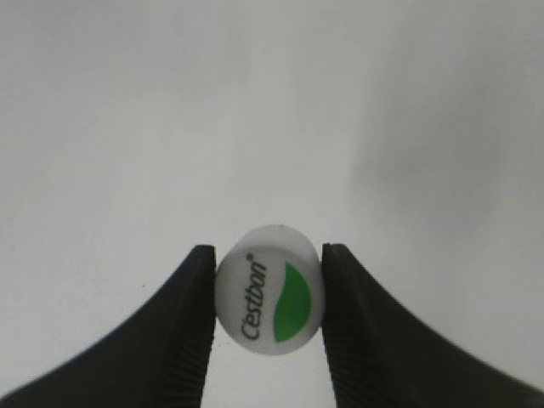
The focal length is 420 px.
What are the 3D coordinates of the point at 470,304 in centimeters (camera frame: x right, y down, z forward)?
(8.3, 4.9, 17.8)

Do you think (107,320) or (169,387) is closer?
(169,387)

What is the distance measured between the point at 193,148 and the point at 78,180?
53 millimetres

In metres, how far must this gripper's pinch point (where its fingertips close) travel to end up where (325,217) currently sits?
0.06

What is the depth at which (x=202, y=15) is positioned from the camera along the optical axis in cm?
17.0

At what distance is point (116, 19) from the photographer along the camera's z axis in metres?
0.17

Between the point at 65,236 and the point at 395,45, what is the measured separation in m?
0.16

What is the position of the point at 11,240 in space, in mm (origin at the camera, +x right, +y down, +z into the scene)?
(-119, 24, 191)

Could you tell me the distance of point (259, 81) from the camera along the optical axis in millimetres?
172

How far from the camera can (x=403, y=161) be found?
6.80 inches

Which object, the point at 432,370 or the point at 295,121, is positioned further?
the point at 295,121

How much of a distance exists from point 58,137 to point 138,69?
0.05 meters

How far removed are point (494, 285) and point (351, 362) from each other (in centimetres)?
11.9

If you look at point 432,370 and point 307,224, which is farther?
point 307,224

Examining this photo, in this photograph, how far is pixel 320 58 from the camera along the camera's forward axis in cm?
16.9

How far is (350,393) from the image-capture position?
87 millimetres

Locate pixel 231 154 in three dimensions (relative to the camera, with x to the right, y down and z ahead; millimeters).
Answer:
(-18, -15, 177)

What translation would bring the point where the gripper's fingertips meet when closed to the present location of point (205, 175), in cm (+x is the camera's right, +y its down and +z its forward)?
(-2.8, -3.1, 5.8)

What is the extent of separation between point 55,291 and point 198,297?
0.428ft

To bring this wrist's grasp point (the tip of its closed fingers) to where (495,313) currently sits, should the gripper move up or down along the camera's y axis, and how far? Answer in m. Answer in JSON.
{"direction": "down", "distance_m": 0.027}

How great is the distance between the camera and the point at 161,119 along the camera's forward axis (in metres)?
0.18

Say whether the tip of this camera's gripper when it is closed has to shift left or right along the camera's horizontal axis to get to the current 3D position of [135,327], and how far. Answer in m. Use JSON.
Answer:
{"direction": "left", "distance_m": 0.025}

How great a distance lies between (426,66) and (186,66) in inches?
3.81

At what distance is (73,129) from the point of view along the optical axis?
0.18 metres

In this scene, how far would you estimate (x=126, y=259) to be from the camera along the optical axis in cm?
18.7
